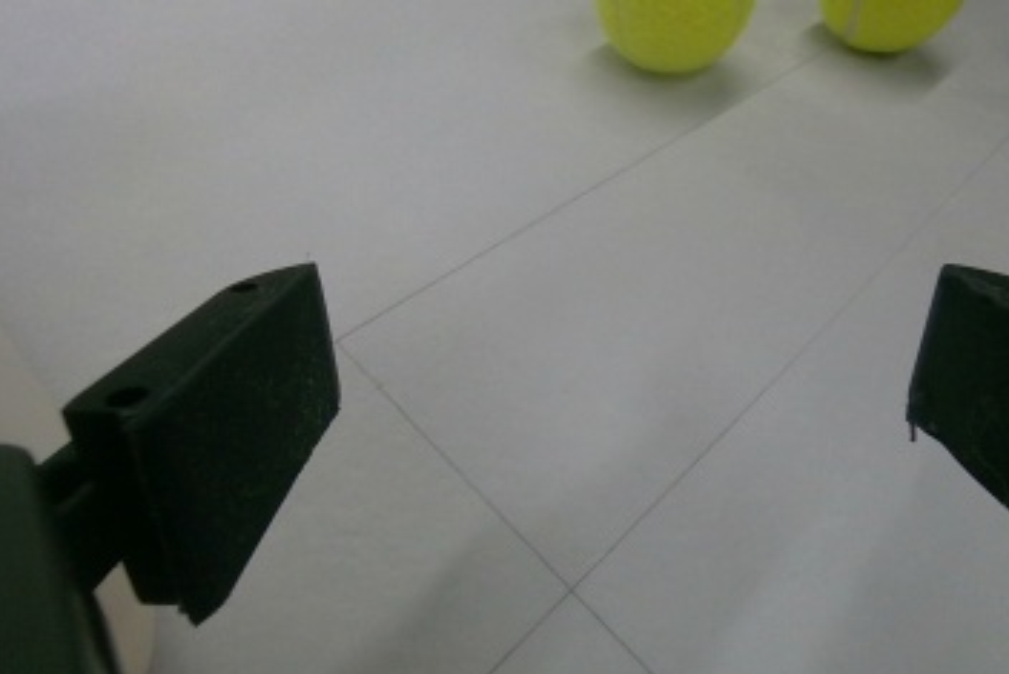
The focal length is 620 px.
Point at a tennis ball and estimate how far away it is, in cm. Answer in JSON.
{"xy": [672, 35], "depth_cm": 23.8}
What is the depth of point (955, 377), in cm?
8.4
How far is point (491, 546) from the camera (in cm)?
13.6
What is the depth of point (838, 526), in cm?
14.7
